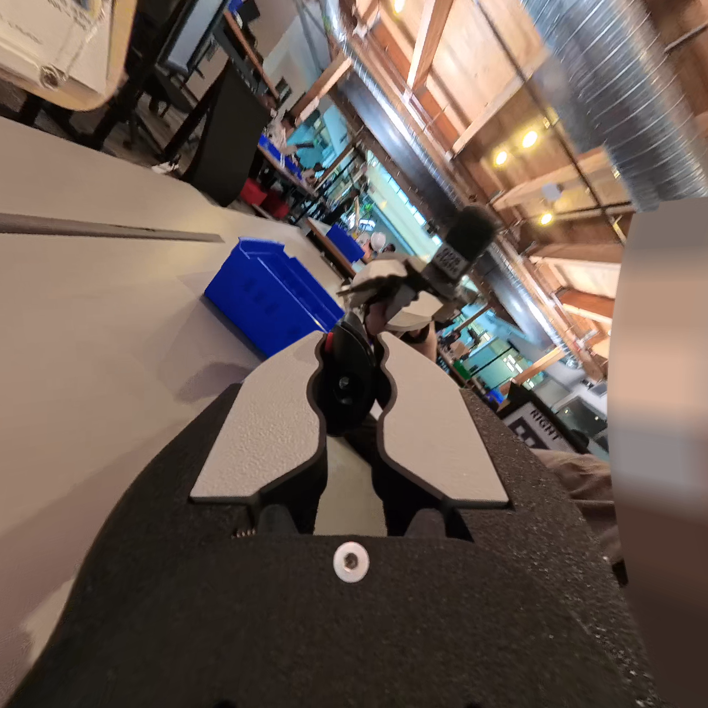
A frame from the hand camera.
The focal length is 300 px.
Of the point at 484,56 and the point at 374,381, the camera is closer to the point at 374,381.
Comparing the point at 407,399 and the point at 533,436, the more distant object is the point at 533,436.
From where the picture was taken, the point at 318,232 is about 75 inches away.
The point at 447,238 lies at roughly 13 inches from the camera.
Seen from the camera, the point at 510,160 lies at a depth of 183 inches.
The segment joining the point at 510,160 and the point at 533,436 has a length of 212 inches.
